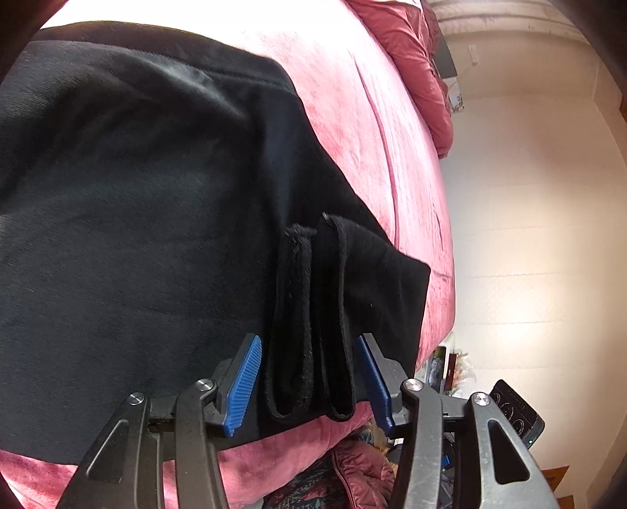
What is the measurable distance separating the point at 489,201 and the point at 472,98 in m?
1.29

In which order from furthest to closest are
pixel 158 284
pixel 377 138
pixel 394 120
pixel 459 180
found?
pixel 459 180
pixel 394 120
pixel 377 138
pixel 158 284

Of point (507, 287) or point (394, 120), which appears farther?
point (507, 287)

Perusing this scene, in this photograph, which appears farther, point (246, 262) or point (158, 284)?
point (246, 262)

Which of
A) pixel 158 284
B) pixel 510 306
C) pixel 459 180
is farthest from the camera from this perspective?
pixel 459 180

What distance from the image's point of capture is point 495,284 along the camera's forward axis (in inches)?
53.03

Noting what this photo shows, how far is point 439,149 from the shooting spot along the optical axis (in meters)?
1.28

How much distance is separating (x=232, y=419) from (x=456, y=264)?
6.100ft

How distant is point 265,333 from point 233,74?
169 mm

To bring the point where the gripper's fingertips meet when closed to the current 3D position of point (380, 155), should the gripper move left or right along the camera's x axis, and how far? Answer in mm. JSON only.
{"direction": "right", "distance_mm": 105}

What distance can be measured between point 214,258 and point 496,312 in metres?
1.86

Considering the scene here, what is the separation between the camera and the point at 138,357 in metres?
0.08

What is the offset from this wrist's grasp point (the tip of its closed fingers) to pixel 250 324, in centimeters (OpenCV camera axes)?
(-3.4, -0.4, 0.8)

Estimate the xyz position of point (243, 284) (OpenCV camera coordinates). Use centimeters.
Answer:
(-3.7, 0.6, 13.5)

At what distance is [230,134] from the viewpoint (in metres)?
0.12

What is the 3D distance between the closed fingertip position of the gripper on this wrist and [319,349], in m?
0.03

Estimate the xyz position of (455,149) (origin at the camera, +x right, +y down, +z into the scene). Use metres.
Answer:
(1.300, -1.090, 1.628)

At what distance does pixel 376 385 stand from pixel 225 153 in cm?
13.9

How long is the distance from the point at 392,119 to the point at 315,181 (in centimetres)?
38.4

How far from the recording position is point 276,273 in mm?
151

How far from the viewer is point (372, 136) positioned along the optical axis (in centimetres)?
29.5

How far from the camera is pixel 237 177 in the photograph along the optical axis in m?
0.13

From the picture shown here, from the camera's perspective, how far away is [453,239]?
1.58 metres

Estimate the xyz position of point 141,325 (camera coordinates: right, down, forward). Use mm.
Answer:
(-75, 24, 87)

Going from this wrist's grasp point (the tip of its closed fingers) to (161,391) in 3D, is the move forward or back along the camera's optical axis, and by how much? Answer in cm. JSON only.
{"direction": "back", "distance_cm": 4.2}

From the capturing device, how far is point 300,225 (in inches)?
6.44

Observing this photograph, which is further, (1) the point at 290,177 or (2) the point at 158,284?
(1) the point at 290,177
